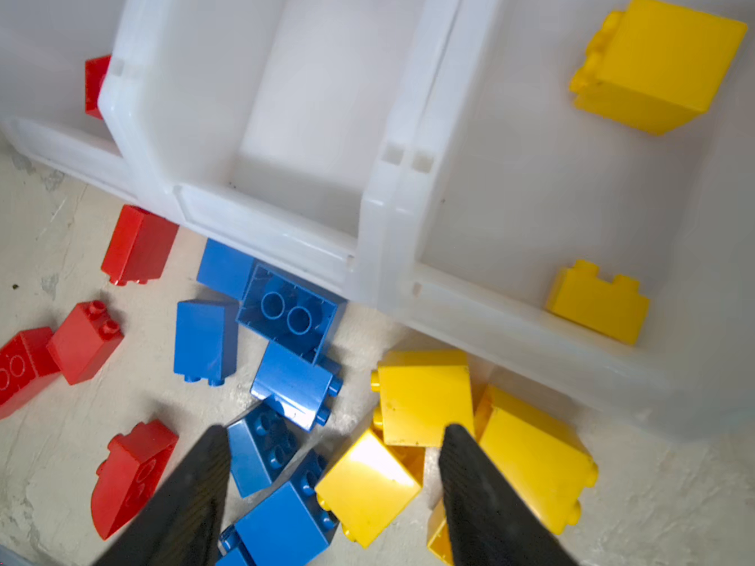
1. Which of the gripper's sides, left or right, faces away from the blue brick located at (204,356) from the wrist camera's view?
right
2. If I put my fingers on the left side of the red lego located at (129,473), from the camera's view, are they between the red lego located at (129,473) and the yellow block located at (647,79)?
no
3. When the red lego located at (129,473) is pulled away from the yellow block located at (647,79), which side of the red lego located at (129,473) goes last, left or right?
right
4. If the photo were a map with north at the top, would the blue brick located at (204,356) be south of the red lego located at (129,473)?
no
